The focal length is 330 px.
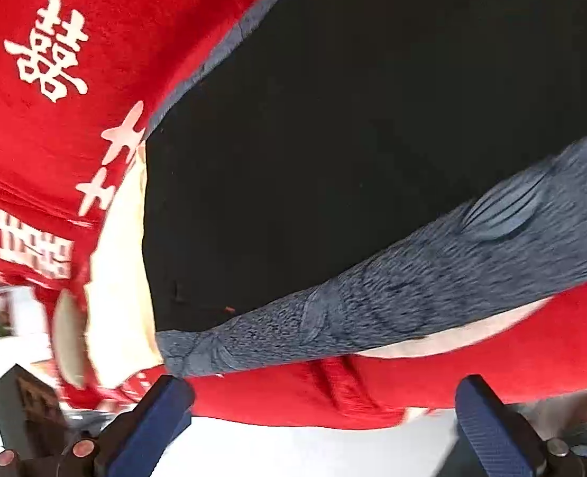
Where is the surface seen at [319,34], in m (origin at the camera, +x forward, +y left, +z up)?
(0.207, -0.015, 0.153)

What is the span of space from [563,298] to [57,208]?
0.97m

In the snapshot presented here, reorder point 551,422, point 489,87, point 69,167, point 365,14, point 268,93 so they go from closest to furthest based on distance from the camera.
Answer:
point 489,87 → point 365,14 → point 268,93 → point 551,422 → point 69,167

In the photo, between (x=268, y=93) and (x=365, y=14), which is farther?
(x=268, y=93)

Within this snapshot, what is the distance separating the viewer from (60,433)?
16.4 cm

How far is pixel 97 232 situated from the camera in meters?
0.82

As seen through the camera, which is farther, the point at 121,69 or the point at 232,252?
the point at 121,69

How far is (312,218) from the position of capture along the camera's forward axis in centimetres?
19.2

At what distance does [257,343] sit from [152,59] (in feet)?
1.52

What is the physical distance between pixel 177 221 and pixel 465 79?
288 mm

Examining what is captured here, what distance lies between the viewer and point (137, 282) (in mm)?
424

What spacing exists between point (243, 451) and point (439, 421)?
86.9 cm

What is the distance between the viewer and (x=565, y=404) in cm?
38.3

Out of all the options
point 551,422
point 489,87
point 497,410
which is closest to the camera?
point 497,410

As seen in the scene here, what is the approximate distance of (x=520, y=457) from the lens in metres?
0.05

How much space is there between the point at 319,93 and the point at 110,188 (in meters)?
0.68

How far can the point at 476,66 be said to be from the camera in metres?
0.11

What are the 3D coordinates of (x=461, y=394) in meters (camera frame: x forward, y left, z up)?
(0.095, -0.060, -0.055)

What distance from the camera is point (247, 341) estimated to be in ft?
0.78

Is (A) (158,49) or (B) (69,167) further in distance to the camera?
(B) (69,167)

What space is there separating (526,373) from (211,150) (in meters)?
0.31

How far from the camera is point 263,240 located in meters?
0.23

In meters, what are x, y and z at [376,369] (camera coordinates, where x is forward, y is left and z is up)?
(0.208, -0.058, -0.091)
